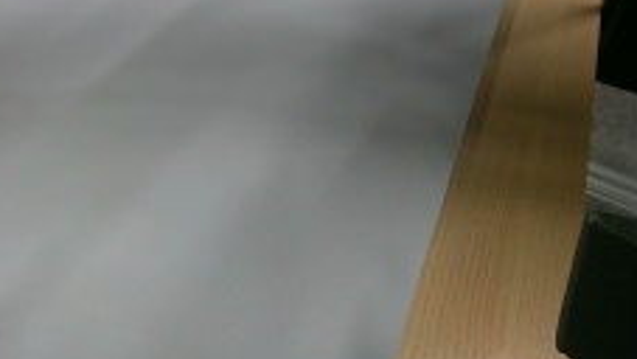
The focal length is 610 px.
The spot at (18, 183) sits 17.6 cm from the camera.
The spot at (136, 189) sits 18.5 cm from the camera.
The spot at (130, 29) sits 24.8 cm from the camera.
The spot at (256, 158) sits 20.7 cm from the camera.
The spot at (470, 312) sits 20.6 cm from the camera.
